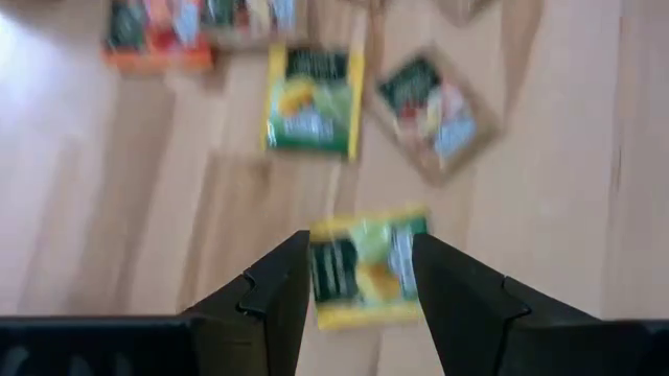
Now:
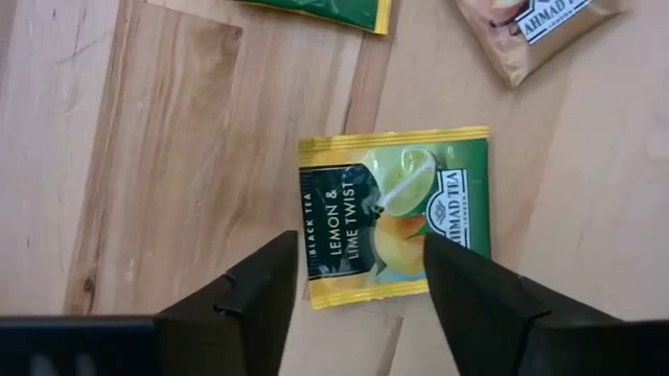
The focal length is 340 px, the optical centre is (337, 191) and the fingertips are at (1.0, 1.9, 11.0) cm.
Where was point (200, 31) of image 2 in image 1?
[250, 167]
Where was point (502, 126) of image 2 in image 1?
[433, 206]
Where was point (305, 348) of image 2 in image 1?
[315, 358]
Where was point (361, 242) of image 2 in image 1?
[348, 282]
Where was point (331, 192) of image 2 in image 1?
[328, 253]
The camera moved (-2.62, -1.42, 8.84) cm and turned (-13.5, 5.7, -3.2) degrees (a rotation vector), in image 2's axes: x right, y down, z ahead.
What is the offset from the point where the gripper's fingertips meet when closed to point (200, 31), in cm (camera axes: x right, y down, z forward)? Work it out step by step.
In image 1: (250, 167)
Lens distortion: small
Corrected for the turn = (250, 167) rotated by (13.5, -5.7, 3.2) degrees = (211, 75)
Parallax in y = 75 - 31 = 44 px
Pixels from centre = 75 - 191 = -116 px
Depth = (focal length * move down - pixels from centre * move ahead) / parallax = (340 * (-1.42) - (-116) * 8.84) / 44 = (-482.8 - (-1025.44)) / 44 = 542.64 / 44 = 12.3 cm
Right of the camera = (x - centre x) * depth / focal length = (200 - 337) * 12.3 / 340 = -5.0 cm
Down from the camera = (y - centre y) * depth / focal length = (31 - 191) * 12.3 / 340 = -5.8 cm
From the fingertips = (right, down, depth) - fingertips = (-5.0, -5.8, 12.3) - (1.0, 1.9, 11.0) = (-6.0, -7.7, 1.3) cm
Between the fingers? no
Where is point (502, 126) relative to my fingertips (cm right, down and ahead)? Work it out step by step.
In image 1: (433, 206)
Lens distortion: small
Corrected for the turn = (433, 206) rotated by (13.5, -5.7, 3.2) degrees = (400, 130)
Parallax in x = 400 - 502 = -102 px
Pixels from centre = 400 - 337 = 63 px
Depth = (focal length * move right - pixels from centre * move ahead) / parallax = (340 * (-2.62) - 63 * 8.84) / (-102) = (-890.8 - 556.92) / (-102) = -1447.72 / (-102) = 14.2 cm
Right of the camera = (x - centre x) * depth / focal length = (502 - 337) * 14.2 / 340 = 6.9 cm
Down from the camera = (y - centre y) * depth / focal length = (126 - 191) * 14.2 / 340 = -2.7 cm
From the fingertips = (right, down, depth) - fingertips = (6.9, -2.7, 14.2) - (1.0, 1.9, 11.0) = (5.9, -4.6, 3.2) cm
Between the fingers? no
